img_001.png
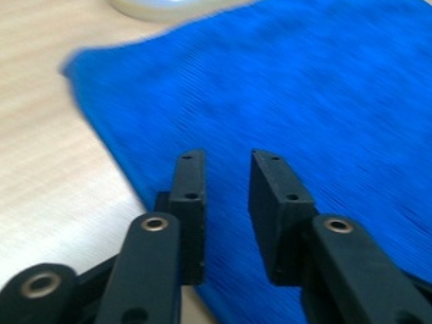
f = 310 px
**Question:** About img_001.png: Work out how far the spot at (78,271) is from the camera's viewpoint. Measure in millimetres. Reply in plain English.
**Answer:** 111 mm.

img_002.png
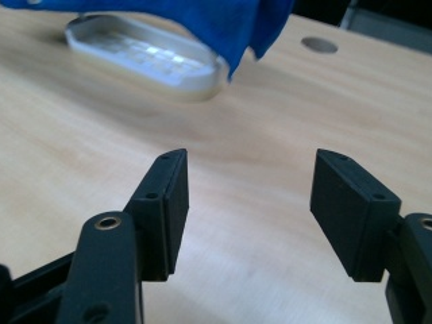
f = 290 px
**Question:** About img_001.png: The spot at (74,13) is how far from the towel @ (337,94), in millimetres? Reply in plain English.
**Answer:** Just about 172 mm.

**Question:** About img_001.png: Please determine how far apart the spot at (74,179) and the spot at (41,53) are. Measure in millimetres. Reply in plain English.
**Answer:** Estimated: 85 mm.

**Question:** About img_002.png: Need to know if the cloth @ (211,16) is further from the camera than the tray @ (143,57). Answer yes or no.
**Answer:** No.

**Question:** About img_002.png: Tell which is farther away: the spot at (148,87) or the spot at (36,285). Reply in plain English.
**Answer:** The spot at (148,87), I'd say.

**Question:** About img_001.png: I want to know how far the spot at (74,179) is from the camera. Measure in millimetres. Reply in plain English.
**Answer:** It's 130 mm away.

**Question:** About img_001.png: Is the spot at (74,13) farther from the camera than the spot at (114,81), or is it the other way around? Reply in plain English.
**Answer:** It would be the spot at (74,13).

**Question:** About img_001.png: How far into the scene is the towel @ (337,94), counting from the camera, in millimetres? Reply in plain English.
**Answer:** The towel @ (337,94) sits about 191 mm away.

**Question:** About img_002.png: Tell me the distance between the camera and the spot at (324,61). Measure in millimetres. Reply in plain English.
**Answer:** The camera is 350 mm from the spot at (324,61).

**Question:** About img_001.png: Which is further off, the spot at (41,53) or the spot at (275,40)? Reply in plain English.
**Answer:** Probably the spot at (275,40).

